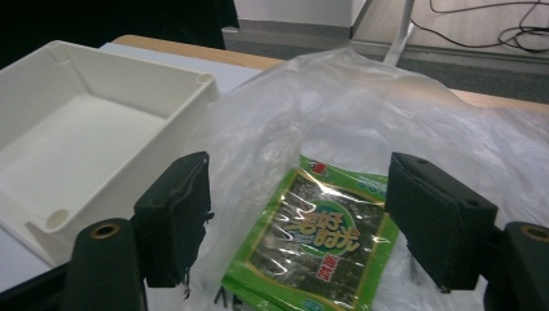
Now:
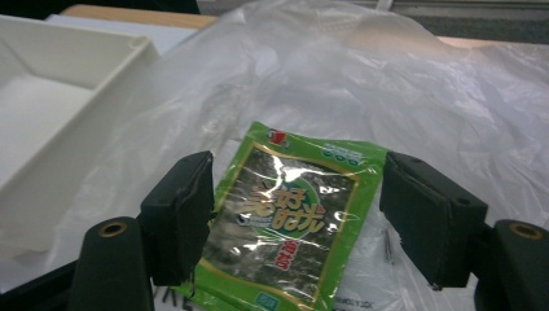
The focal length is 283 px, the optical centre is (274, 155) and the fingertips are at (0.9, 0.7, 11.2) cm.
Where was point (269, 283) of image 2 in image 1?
[314, 291]
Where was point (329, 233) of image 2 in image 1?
[364, 252]
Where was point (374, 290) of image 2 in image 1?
[402, 305]
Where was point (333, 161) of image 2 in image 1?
[367, 192]
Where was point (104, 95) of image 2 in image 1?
[174, 123]
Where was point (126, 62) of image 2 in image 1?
[194, 96]
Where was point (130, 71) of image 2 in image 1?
[196, 103]
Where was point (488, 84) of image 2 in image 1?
[501, 138]
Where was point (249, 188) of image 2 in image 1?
[293, 209]
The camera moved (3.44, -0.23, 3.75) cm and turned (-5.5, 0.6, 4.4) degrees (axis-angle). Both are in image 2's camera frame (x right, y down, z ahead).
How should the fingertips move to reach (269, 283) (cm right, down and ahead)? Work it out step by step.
Same point in image 1: (314, 291)
Lens distortion: small
Without the rotation = (314, 291) rotated by (5.5, -0.6, -4.4) degrees = (318, 256)
Shift in x = 318 − 269 = 49 px
Pixels from centre = 318 − 274 = 44 px
Depth = (focal length × move right − pixels from centre × move ahead) ÷ shift = (283 × 3.44 − 44 × 3.75) ÷ 49 = (973.52 − 165) ÷ 49 = 808.52 ÷ 49 = 16.5 cm
Right of the camera = (x − centre x) × depth ÷ focal length = (269 − 274) × 16.5 ÷ 283 = -0.3 cm
Down from the camera = (y − centre y) × depth ÷ focal length = (283 − 155) × 16.5 ÷ 283 = 7.5 cm
Offset = (right, down, depth) − fingertips = (-0.3, 7.5, 16.5) − (0.9, 0.7, 11.2) = (-1.2, 6.8, 5.3) cm
If I closed now, would that point be between the fingertips? no
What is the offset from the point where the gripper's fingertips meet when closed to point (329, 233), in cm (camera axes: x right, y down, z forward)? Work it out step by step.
Same point in image 1: (364, 252)
Lens distortion: small
Without the rotation = (364, 252) rotated by (5.5, -0.6, -4.4) degrees = (364, 216)
Shift in x = 364 − 329 = 35 px
Pixels from centre = 364 − 274 = 90 px
Depth = (focal length × move right − pixels from centre × move ahead) ÷ shift = (283 × 3.44 − 90 × 3.75) ÷ 35 = (973.52 − 337.5) ÷ 35 = 636.02 ÷ 35 = 18.2 cm
Right of the camera = (x − centre x) × depth ÷ focal length = (329 − 274) × 18.2 ÷ 283 = 3.5 cm
Down from the camera = (y − centre y) × depth ÷ focal length = (233 − 155) × 18.2 ÷ 283 = 5.0 cm
Offset = (right, down, depth) − fingertips = (3.5, 5.0, 18.2) − (0.9, 0.7, 11.2) = (2.6, 4.3, 7.0) cm
If I closed now, would that point be between the fingertips? no
